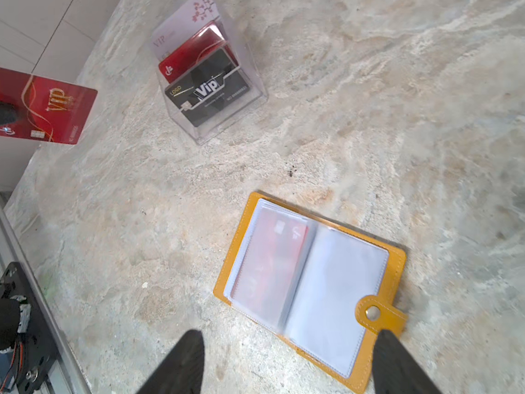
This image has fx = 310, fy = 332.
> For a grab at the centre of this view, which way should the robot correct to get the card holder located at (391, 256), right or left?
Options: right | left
right
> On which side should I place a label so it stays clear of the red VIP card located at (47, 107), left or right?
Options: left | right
right
